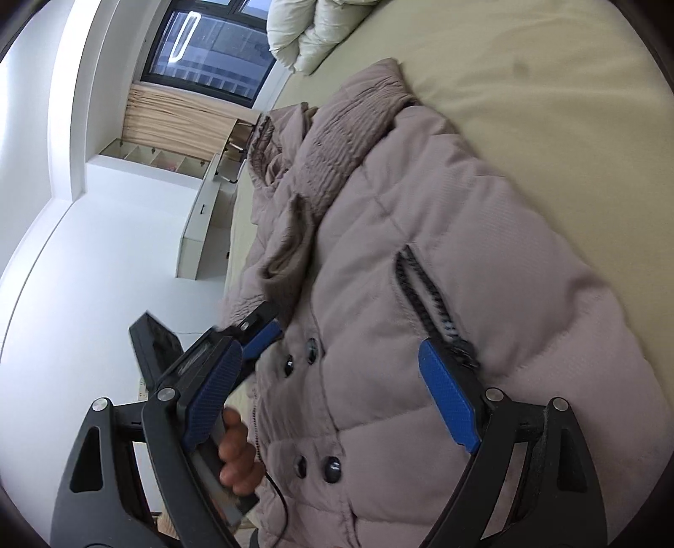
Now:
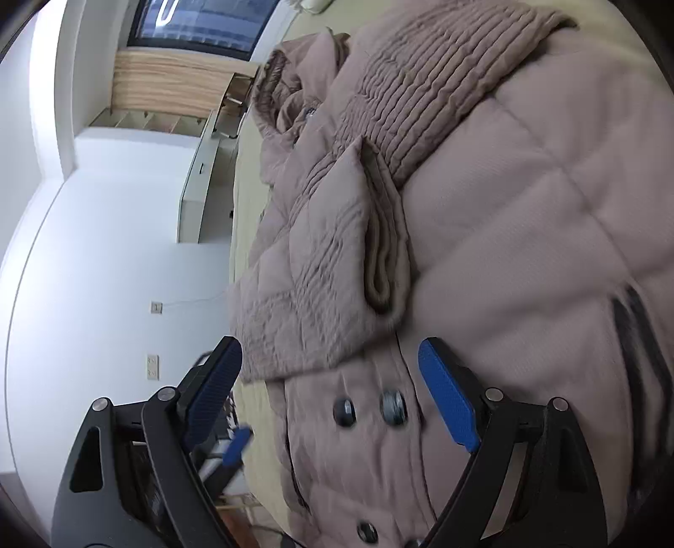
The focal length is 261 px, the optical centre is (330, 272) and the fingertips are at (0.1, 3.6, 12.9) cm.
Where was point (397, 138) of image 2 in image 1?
[316, 193]
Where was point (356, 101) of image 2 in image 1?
[303, 169]
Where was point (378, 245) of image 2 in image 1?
[294, 249]
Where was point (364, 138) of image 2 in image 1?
[298, 194]
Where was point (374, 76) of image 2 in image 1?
[311, 154]
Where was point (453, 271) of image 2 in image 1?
[328, 261]
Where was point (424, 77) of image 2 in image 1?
[329, 157]
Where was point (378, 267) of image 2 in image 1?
[286, 259]
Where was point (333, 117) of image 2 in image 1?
[295, 178]
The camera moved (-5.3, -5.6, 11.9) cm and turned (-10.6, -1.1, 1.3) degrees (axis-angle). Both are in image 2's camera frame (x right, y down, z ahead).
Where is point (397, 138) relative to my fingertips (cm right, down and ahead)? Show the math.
Same point in image 1: (316, 193)
Lens distortion: too large to triangulate
Depth ≈ 14.1 cm
Right of the camera ≈ 4.1 cm
Down from the camera ≈ -8.2 cm
Offset = (right, down, depth) − fingertips = (4.1, -8.2, 14.1) − (0.1, 3.6, 12.9) = (4.0, -11.8, 1.2) cm
Between the fingers? no
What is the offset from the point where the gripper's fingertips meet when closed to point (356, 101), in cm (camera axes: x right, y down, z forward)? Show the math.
Same point in image 1: (303, 169)
Lens distortion: too large to triangulate
Depth ≈ 17.2 cm
Right of the camera ≈ 2.0 cm
Down from the camera ≈ -13.4 cm
Offset = (right, down, depth) − fingertips = (2.0, -13.4, 17.2) − (0.1, 3.6, 12.9) = (1.9, -17.0, 4.3) cm
Between the fingers? no
